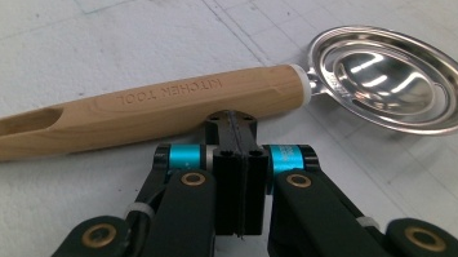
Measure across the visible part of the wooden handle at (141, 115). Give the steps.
Physical span ≈ 2.1 cm
Opposite edges: (136, 87), (146, 139)
Span in pixels = √((146 − 136)² + (139 − 87)²) = 53 px
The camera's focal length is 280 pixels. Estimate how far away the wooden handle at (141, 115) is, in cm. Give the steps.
Depth = focal length × physical span ÷ span in pixels = 280 × 2.1 ÷ 53 = 11.1 cm
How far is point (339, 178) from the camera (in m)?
0.112
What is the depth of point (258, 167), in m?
0.074
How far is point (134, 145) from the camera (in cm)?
11.1
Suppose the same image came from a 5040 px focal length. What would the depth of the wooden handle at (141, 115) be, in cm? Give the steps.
Depth = focal length × physical span ÷ span in pixels = 5040 × 2.1 ÷ 53 = 199.7 cm
